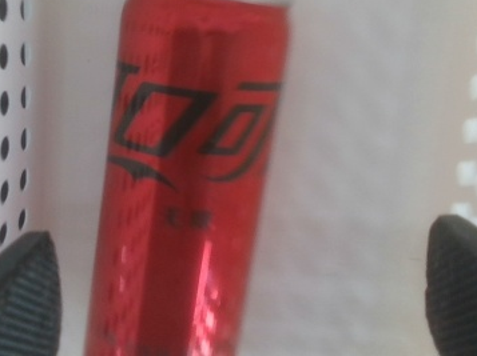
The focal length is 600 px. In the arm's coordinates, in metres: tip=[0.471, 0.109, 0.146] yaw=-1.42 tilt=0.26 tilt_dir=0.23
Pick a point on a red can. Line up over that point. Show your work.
Red can: at (195, 162)
Where the gripper would land: (247, 184)
Gap right in the image ≈ -0.016 m
Gap up in the image ≈ 0.008 m
Image right, in the arm's axes = (cos(yaw), sin(yaw)) = (cos(-1.42), sin(-1.42)) = (0.150, -0.989)
Image up, in the arm's axes = (-sin(yaw), cos(yaw)) = (0.989, 0.150)
Move = gap right * image right + gap up * image up = -0.016 * (0.150, -0.989) + 0.008 * (0.989, 0.150) = (0.006, 0.017) m
Target = tip + move = (0.471, 0.109) + (0.006, 0.017) = (0.477, 0.126) m
Distance to move = sqrt(0.006^2 + 0.017^2) = 0.018 m
Already lined up (within 0.02 m)? 0.018 < 0.02, so yes
